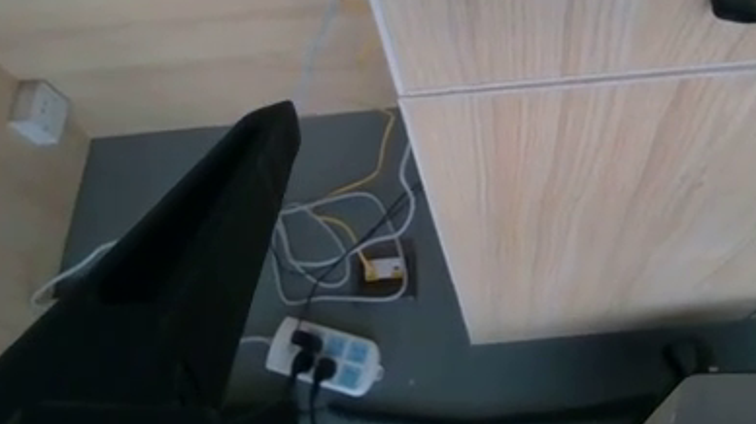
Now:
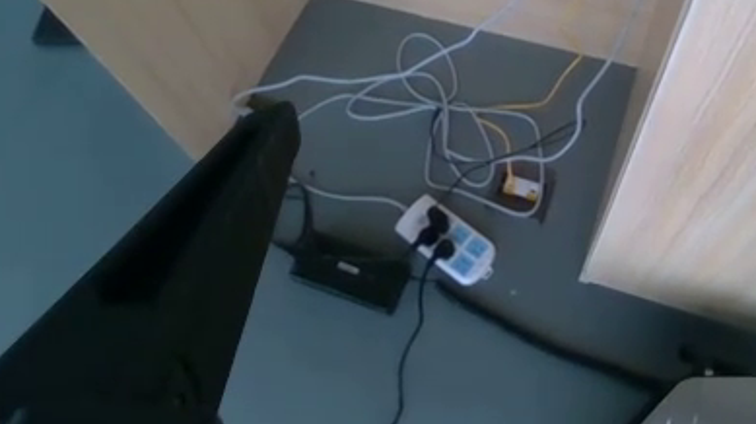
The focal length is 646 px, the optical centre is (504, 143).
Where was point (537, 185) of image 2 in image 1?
[398, 260]
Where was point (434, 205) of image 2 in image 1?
[297, 326]
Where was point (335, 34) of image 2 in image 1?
[131, 178]
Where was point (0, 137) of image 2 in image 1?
out of view
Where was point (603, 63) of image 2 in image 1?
hidden
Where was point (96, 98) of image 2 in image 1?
out of view
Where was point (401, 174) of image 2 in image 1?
[253, 304]
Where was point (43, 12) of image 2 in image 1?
out of view
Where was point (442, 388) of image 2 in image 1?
out of view
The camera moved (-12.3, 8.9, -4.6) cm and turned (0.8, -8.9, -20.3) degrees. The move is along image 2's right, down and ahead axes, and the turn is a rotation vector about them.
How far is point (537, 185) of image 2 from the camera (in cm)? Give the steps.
Match in image 1: (398, 260)
Lens distortion: small
With the camera's turn undone = (398, 260) rotated by (-0.8, 8.9, 20.3) degrees = (462, 241)
Shift in x = 462 - 537 = -75 px
Pixels from centre = 462 - 504 = -42 px
Depth = (focal length · move right - pixels from centre · move ahead) / shift = (646 · (-12.3) - (-42) · (-4.6)) / (-75) = (-7945.8 - 193.2) / (-75) = -8139 / (-75) = 108.5 cm
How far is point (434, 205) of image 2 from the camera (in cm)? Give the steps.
Match in image 1: (297, 326)
Lens distortion: small
With the camera's turn undone = (297, 326) rotated by (-0.8, 8.9, 20.3) degrees = (351, 265)
Shift in x = 351 - 434 = -83 px
Pixels from centre = 351 - 504 = -153 px
Depth = (focal length · move right - pixels from centre · move ahead) / shift = (646 · (-12.3) - (-153) · (-4.6)) / (-83) = (-7945.8 - 703.8) / (-83) = -8649.6 / (-83) = 104.2 cm
